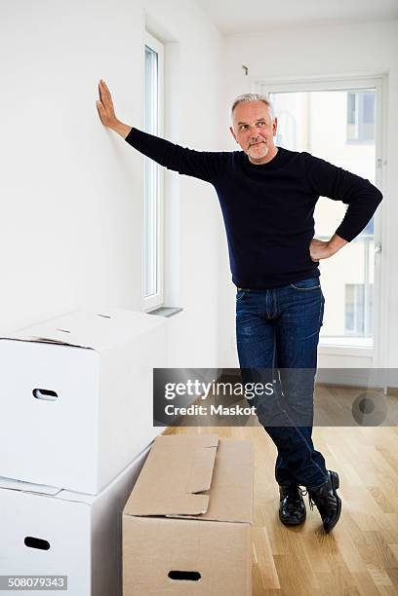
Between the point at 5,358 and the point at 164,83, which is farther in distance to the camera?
the point at 164,83

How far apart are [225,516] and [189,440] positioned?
483 millimetres

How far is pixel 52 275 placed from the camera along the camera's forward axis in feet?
7.15

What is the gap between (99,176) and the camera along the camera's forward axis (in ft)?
8.35

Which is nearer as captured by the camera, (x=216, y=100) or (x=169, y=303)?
(x=169, y=303)

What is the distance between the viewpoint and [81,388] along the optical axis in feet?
5.49

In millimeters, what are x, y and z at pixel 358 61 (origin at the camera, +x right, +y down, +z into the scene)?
(1065, -1580, 4492)

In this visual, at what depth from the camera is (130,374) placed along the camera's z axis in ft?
6.21

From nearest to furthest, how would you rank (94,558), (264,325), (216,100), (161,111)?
(94,558), (264,325), (161,111), (216,100)

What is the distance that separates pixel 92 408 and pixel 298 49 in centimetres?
365

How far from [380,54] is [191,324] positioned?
2.21 meters

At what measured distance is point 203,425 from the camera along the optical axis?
3836mm

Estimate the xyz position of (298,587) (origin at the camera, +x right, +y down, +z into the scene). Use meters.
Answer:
(0.31, 0.90, 2.08)

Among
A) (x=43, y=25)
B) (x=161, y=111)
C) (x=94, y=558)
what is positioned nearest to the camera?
(x=94, y=558)

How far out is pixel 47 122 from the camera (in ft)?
6.93

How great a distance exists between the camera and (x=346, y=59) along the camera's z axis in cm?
451

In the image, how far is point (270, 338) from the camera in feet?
8.22

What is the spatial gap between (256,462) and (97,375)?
171 cm

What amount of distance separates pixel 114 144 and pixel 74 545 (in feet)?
5.23

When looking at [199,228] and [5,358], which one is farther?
[199,228]

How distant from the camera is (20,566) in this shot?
5.57 feet

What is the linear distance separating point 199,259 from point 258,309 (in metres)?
1.77

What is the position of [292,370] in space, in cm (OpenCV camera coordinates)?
(34, 27, 249)
